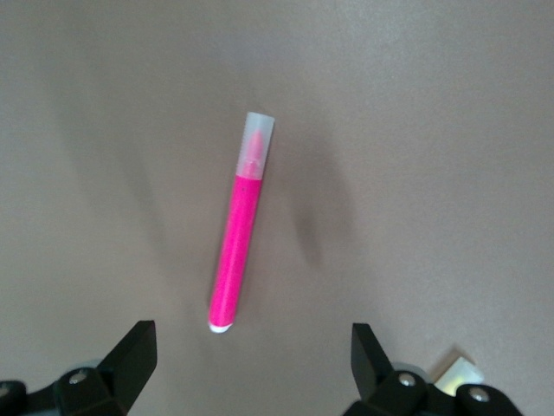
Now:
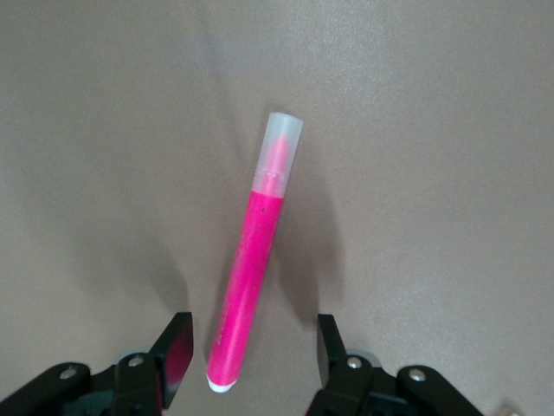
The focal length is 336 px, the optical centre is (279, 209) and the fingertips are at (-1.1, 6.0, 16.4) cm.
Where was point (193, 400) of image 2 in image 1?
[195, 344]
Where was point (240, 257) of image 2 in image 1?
[228, 227]
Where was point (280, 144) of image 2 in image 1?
[255, 137]
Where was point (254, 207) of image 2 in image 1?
[238, 187]
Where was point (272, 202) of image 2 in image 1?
[251, 183]
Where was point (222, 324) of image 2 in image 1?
[218, 280]
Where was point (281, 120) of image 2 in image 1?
[256, 118]
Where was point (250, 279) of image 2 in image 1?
[237, 245]
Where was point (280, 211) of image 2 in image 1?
[259, 189]
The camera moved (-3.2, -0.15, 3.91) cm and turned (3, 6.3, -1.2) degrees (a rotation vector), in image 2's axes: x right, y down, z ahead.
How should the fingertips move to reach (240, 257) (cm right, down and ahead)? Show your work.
In image 1: (228, 227)
Lens distortion: small
Corrected for the turn = (228, 227) rotated by (-3, -6.3, 1.2) degrees = (189, 244)
Shift in x = 189 − 240 = -51 px
Pixels from centre = 189 − 279 = -90 px
Depth = (focal length × move right − pixels from centre × move ahead) / shift = (336 × (-3.2) − (-90) × 3.91) / (-51) = (-1075.2 − (-351.9)) / (-51) = -723.3 / (-51) = 14.2 cm
Right of the camera = (x − centre x) × depth / focal length = (240 − 279) × 14.2 / 336 = -1.6 cm
Down from the camera = (y − centre y) × depth / focal length = (257 − 209) × 14.2 / 336 = 2.0 cm
From the fingertips = (right, down, depth) − fingertips = (-1.6, 2.0, 14.2) − (-1.1, 6.0, 16.4) = (-0.5, -4.0, -2.2) cm
Would the fingertips close on that exact spot? no
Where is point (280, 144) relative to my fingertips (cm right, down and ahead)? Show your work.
In image 1: (255, 137)
Lens distortion: small
Corrected for the turn = (255, 137) rotated by (-3, -6.3, 1.2) degrees = (219, 153)
Shift in x = 219 − 280 = -61 px
Pixels from centre = 219 − 279 = -60 px
Depth = (focal length × move right − pixels from centre × move ahead) / shift = (336 × (-3.2) − (-60) × 3.91) / (-61) = (-1075.2 − (-234.6)) / (-61) = -840.6 / (-61) = 13.8 cm
Right of the camera = (x − centre x) × depth / focal length = (280 − 279) × 13.8 / 336 = 0.0 cm
Down from the camera = (y − centre y) × depth / focal length = (144 − 209) × 13.8 / 336 = -2.7 cm
From the fingertips = (right, down, depth) − fingertips = (0.0, -2.7, 13.8) − (-1.1, 6.0, 16.4) = (1.1, -8.7, -2.6) cm
Would the fingertips close on that exact spot? no
